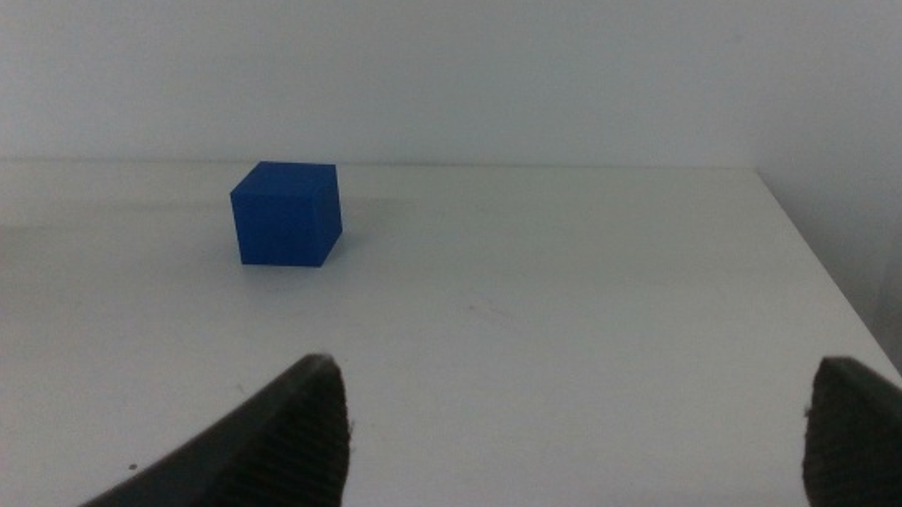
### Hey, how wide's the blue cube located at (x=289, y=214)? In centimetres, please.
It measures about 7.0 centimetres.

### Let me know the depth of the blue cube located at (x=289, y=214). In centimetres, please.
Roughly 48.1 centimetres.

